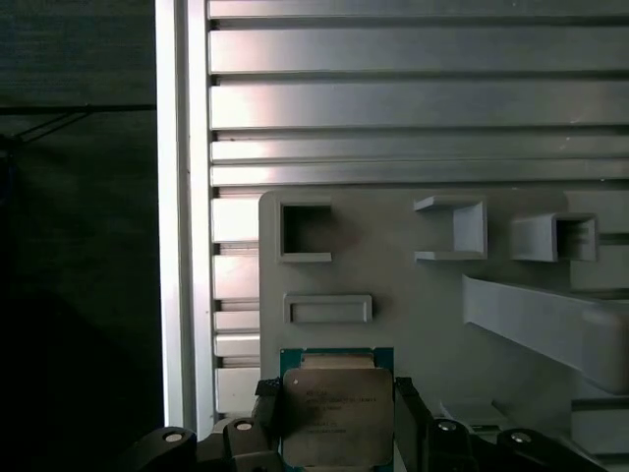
**So which is further, the grey fixture plate located at (x=393, y=296) or the cpu located at (x=334, y=414)? Reply in plain English.**
The grey fixture plate, it's more distant.

**So which is further, the surface at (x=104, y=259) or the surface at (x=596, y=442)? Reply in plain English.**
The surface at (x=104, y=259), it's more distant.

**So which is further, the surface at (x=160, y=61) or the surface at (x=89, y=200)? Reply in plain English.**
The surface at (x=89, y=200), it's more distant.

**I want to know how far the surface at (x=297, y=290) is from the camera. Reply in plain English.**
The depth is 26.7cm.

**What's the distance to the surface at (x=410, y=17) from the camera position? Reply in plain English.**
The camera is 27.8cm from the surface at (x=410, y=17).

